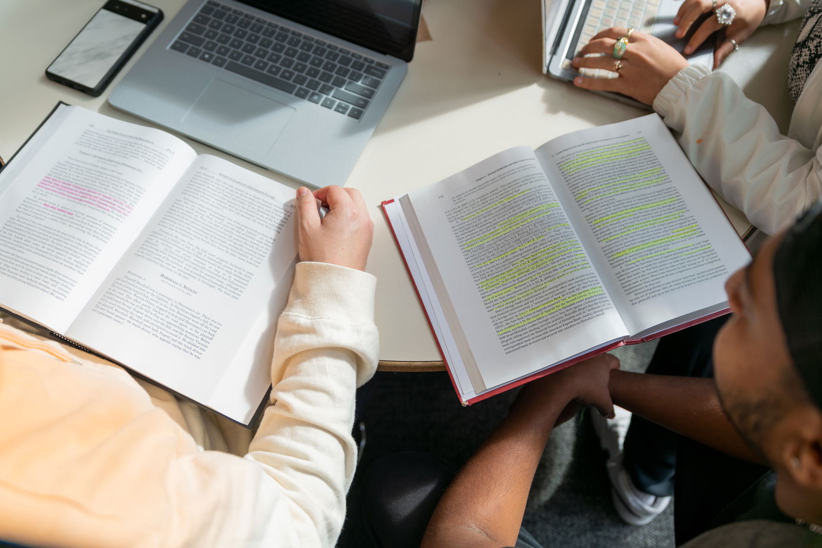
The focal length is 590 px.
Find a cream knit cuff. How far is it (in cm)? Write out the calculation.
Location: (332, 293)
Edges: (291, 286), (373, 299)
Apparent size = √((373 - 291)² + (299 - 286)²) = 83 px
Real size ≈ 8.3 cm
Depth = focal length × real size / apparent size = 590 × 8.3 / 83 = 59.0 cm
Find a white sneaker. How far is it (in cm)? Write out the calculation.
Location: (620, 476)
Edges: (595, 411), (644, 524)
Apparent size = √((644 - 595)² + (524 - 411)²) = 123 px
Real size ≈ 21.4 cm
Depth = focal length × real size / apparent size = 590 × 21.4 / 123 = 102.7 cm
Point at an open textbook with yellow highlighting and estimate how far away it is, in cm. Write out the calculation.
Location: (563, 252)
Edges: (417, 292), (721, 211)
Apparent size = √((721 - 417)² + (292 - 211)²) = 315 px
Real size ≈ 33.3 cm
Depth = focal length × real size / apparent size = 590 × 33.3 / 315 = 62.4 cm
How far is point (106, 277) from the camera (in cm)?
59.7
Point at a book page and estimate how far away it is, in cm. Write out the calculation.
Location: (195, 278)
Edges: (131, 367), (269, 179)
Apparent size = √((269 - 131)² + (367 - 179)²) = 233 px
Real size ≈ 23.7 cm
Depth = focal length × real size / apparent size = 590 × 23.7 / 233 = 60.0 cm
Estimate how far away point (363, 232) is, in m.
0.633
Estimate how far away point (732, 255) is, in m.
0.620
